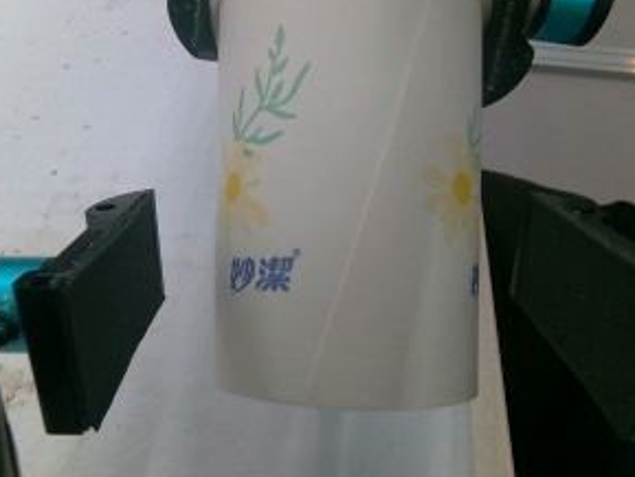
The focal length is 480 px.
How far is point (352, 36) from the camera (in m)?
0.07
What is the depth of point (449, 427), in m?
0.17
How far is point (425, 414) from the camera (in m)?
0.17
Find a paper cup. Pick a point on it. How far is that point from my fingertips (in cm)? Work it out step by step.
Where the fingertips would meet: at (335, 244), depth ≈ 11.4 cm
Paper cup: at (357, 181), depth ≈ 7.1 cm
Ahead = object depth - fingertip depth = 7.1 - 11.4 = -4.3 cm
Right of the fingertips ≈ 0.0 cm
Down from the fingertips ≈ -1.2 cm
Distance = √(ahead² + right² + down²) = √((-4.3)² + 0.0² + (-1.2)²) = 4.5 cm
